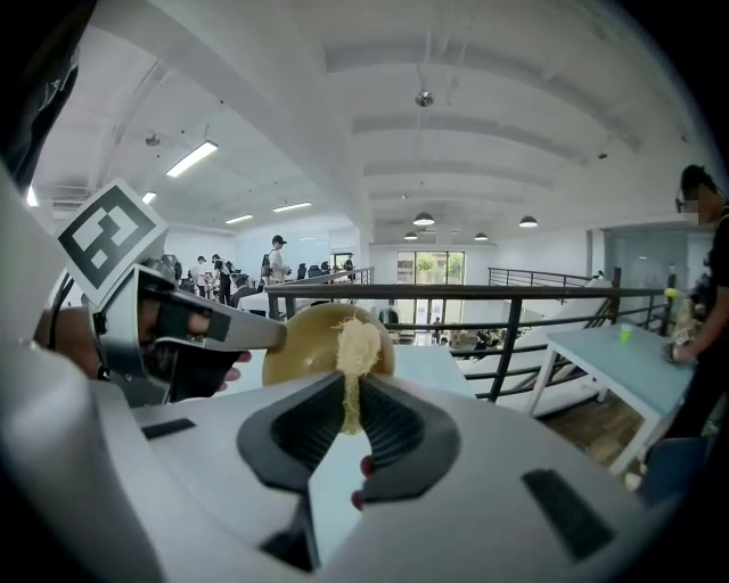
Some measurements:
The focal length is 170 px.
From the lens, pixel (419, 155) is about 323.9cm away.
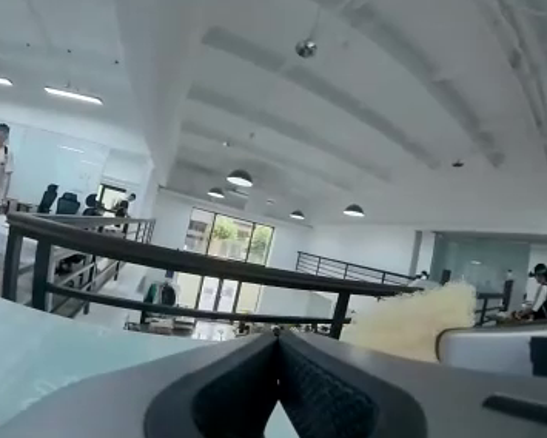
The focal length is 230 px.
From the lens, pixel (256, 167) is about 657.3cm away.
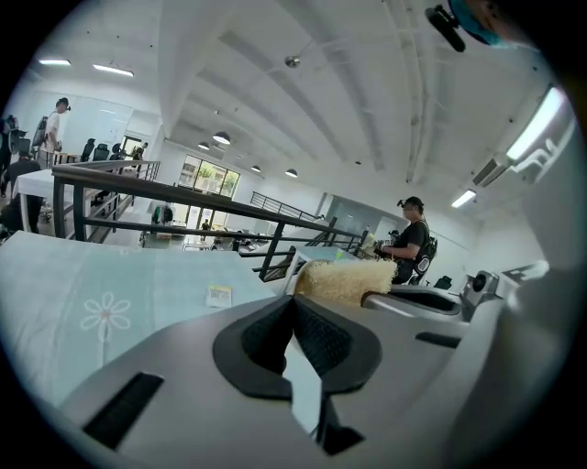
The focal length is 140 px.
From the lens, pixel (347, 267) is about 12.9cm away.
